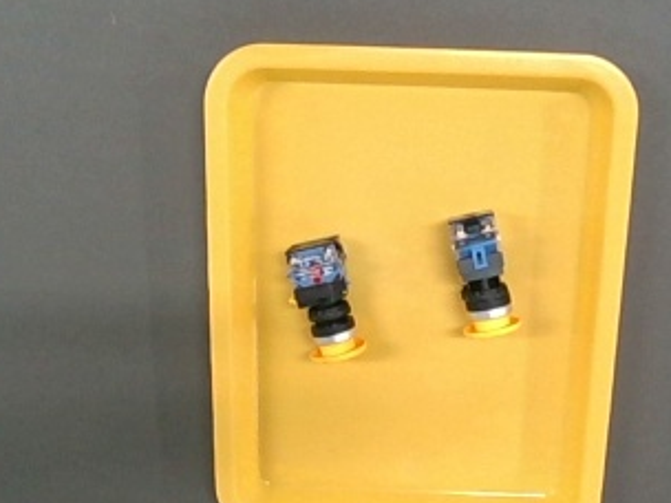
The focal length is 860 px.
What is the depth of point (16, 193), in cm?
57.2
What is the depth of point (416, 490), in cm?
61.7
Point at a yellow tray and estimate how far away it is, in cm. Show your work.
Pixel: (444, 440)
Edges: (210, 288), (618, 302)
Span in the image = √((618 − 210)² + (302 − 288)²) = 408 px
Physical span ≈ 26.4 cm
Distance = focal length × physical span ÷ span in the image = 860 × 26.4 ÷ 408 = 55.6 cm
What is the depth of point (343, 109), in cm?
55.0
